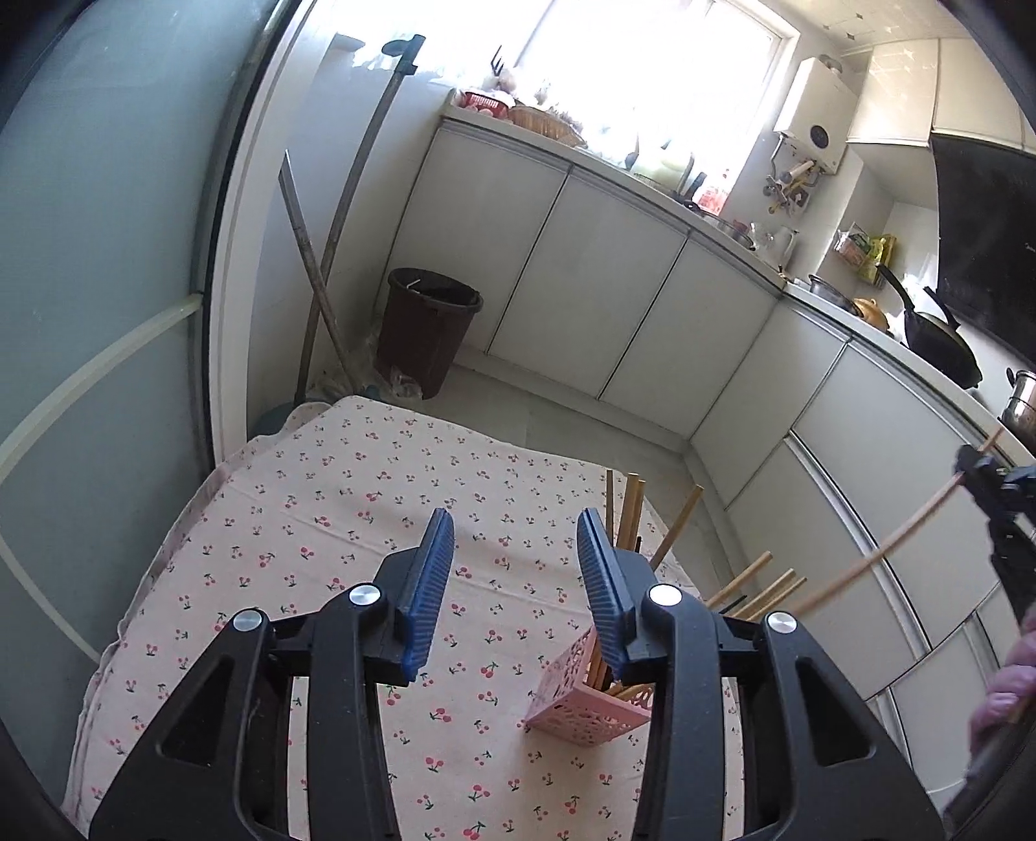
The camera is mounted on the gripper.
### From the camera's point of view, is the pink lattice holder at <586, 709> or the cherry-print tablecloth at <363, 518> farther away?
The cherry-print tablecloth

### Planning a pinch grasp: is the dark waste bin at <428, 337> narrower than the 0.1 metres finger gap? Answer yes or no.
No

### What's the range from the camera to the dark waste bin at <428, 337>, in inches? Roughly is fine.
About 37 inches

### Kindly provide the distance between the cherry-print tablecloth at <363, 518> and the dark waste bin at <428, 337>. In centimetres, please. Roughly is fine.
About 64 centimetres

